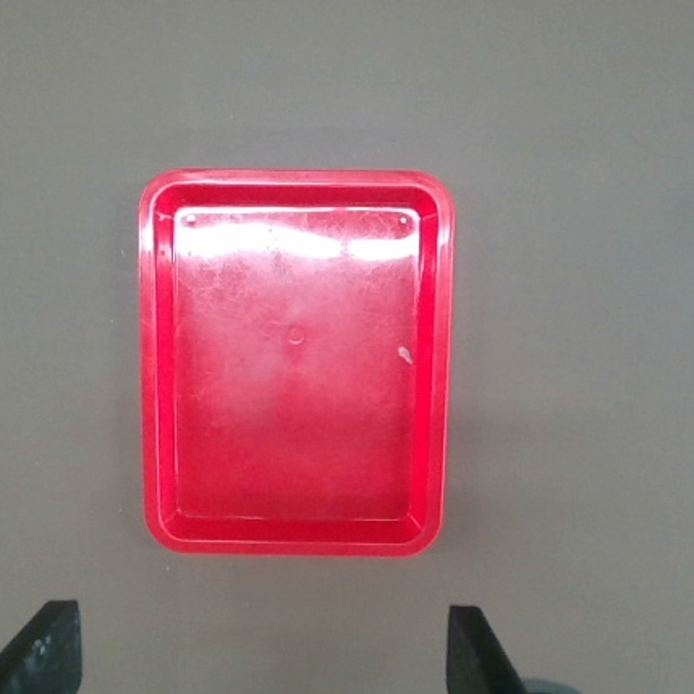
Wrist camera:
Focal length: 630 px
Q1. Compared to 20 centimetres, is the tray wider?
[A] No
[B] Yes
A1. [B] Yes

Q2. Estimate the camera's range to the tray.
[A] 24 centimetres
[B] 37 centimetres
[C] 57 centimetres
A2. [C] 57 centimetres

